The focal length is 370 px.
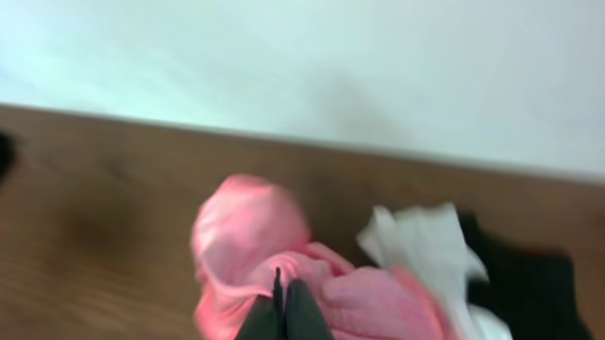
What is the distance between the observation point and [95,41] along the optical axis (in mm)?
538

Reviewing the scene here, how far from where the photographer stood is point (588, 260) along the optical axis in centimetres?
56.9

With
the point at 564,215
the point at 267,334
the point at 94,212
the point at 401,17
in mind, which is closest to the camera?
the point at 267,334

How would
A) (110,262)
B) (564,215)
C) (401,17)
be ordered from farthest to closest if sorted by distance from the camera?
(564,215), (110,262), (401,17)

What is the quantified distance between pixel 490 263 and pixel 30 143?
0.758m

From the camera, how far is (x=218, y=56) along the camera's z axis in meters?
0.539

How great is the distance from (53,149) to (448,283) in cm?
66.0

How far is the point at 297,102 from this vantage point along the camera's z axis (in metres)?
0.596

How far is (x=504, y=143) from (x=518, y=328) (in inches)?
12.08

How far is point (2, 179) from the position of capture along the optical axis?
57.4 centimetres

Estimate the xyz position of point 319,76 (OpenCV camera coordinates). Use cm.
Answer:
(2.4, -13.8, 54.9)

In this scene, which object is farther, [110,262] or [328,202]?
[328,202]

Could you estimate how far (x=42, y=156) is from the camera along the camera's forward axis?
0.607 m

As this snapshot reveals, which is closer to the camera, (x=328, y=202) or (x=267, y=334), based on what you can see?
(x=267, y=334)

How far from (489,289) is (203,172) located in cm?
44.8

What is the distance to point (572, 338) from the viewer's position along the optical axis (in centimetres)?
43.9

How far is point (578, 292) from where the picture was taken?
53.7 centimetres

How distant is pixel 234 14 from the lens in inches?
19.01

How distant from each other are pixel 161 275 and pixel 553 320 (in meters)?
0.498

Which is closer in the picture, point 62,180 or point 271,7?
point 271,7

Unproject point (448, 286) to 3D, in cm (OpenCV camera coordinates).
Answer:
(18.2, 14.6, 46.5)

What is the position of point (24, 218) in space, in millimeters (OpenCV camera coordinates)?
(-426, 74, 538)

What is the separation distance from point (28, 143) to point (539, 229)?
86.8 cm
